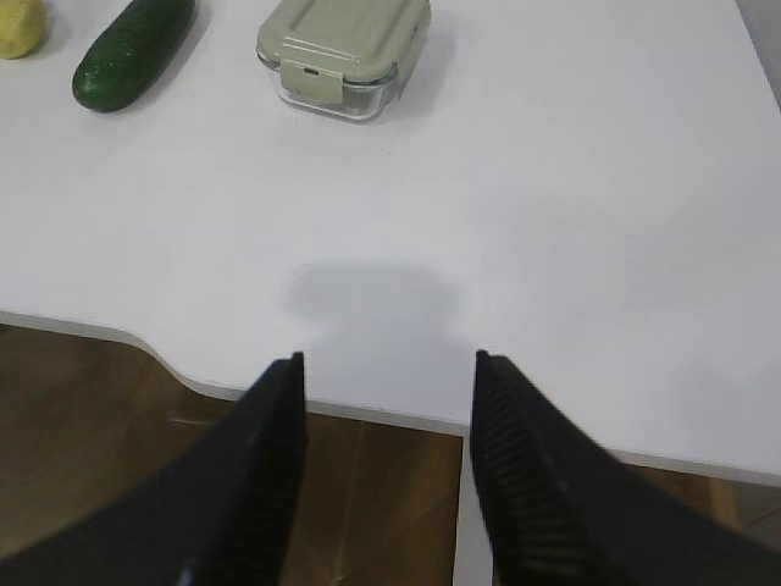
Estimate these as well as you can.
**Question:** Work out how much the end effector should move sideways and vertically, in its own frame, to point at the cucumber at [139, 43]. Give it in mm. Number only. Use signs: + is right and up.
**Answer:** (-174, 42)

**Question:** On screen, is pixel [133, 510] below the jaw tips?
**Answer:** yes

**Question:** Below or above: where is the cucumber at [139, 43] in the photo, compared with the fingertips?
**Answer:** above

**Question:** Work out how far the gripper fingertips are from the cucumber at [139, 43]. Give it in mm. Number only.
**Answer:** 417

